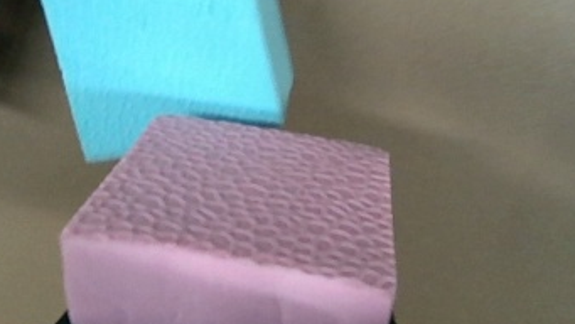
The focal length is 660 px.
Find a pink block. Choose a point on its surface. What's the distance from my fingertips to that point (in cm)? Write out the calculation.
Where the fingertips would meet: pixel (237, 320), depth: about 16.4 cm
Pink block: pixel (230, 238), depth: about 11.6 cm
Ahead = object depth - fingertip depth = 11.6 - 16.4 = -4.8 cm
Right of the fingertips: about 0.2 cm
Down from the fingertips: about -3.3 cm
Straight-line distance = sqrt(ahead^2 + right^2 + down^2) = sqrt((-4.8)^2 + 0.2^2 + (-3.3)^2) = 5.8 cm
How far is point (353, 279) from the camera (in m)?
0.111
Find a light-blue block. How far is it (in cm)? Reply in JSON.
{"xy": [162, 16], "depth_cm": 18.0}
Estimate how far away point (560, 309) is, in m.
0.258
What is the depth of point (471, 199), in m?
0.250
